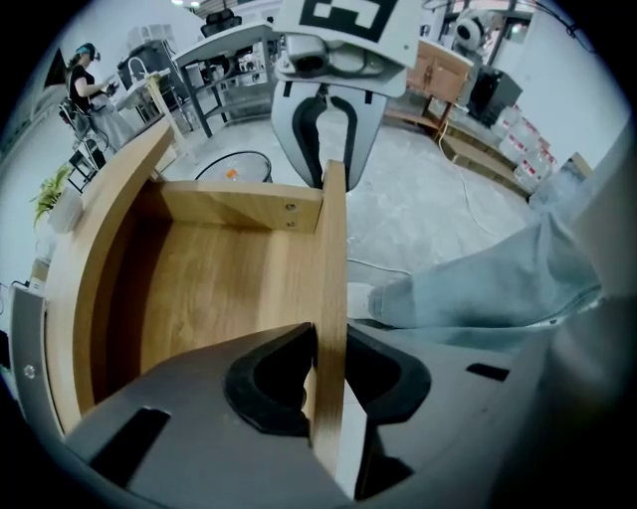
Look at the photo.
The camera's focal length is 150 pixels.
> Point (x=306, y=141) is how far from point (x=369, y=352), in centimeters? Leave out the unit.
17.2
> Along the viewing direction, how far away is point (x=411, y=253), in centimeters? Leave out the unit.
53.2
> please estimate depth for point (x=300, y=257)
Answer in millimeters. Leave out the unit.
153
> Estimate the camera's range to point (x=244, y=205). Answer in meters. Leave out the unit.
0.134
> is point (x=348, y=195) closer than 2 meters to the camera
yes
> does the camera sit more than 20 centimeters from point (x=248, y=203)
no
